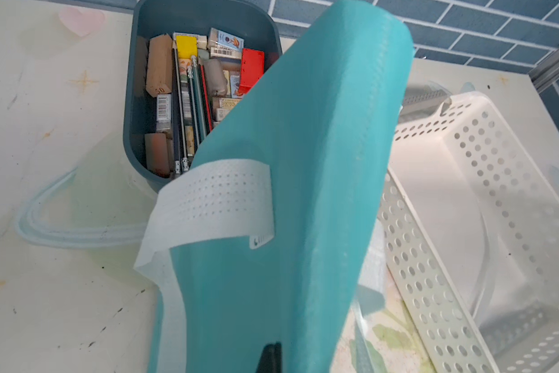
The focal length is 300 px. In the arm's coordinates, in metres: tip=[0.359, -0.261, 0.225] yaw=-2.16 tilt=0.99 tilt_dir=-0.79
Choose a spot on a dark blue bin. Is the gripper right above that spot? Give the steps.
Dark blue bin: at (169, 11)
Spot straight below the gripper: (215, 349)
Gap right in the image ~ -0.097 m
Gap up in the image ~ 0.344 m
Image right, in the arm's axes = (cos(yaw), sin(yaw)) = (cos(-2.16), sin(-2.16)) = (-0.556, -0.831)
Image up, in the arm's axes = (-sin(yaw), cos(yaw)) = (0.831, -0.556)
Move = gap right * image right + gap up * image up = -0.097 * (-0.556, -0.831) + 0.344 * (0.831, -0.556) = (0.340, -0.111) m
Target = tip + move = (0.359, -0.261) + (0.340, -0.111) = (0.699, -0.372) m
Distance to move = sqrt(0.340**2 + (-0.111)**2) = 0.358 m
Lined up (within 0.02 m)? 0.358 >= 0.02, so no
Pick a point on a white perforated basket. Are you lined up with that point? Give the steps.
White perforated basket: at (463, 170)
Spot straight below the gripper: (215, 349)
Gap right in the image ~ 0.340 m
Gap up in the image ~ 0.218 m
Image right, in the arm's axes = (cos(yaw), sin(yaw)) = (cos(-2.16), sin(-2.16)) = (-0.556, -0.831)
Image up, in the arm's axes = (-sin(yaw), cos(yaw)) = (0.831, -0.556)
Move = gap right * image right + gap up * image up = 0.340 * (-0.556, -0.831) + 0.218 * (0.831, -0.556) = (-0.008, -0.404) m
Target = tip + move = (0.359, -0.261) + (-0.008, -0.404) = (0.351, -0.665) m
Distance to move = sqrt((-0.008)**2 + (-0.404)**2) = 0.404 m
Lined up (within 0.02 m)? 0.404 >= 0.02, so no
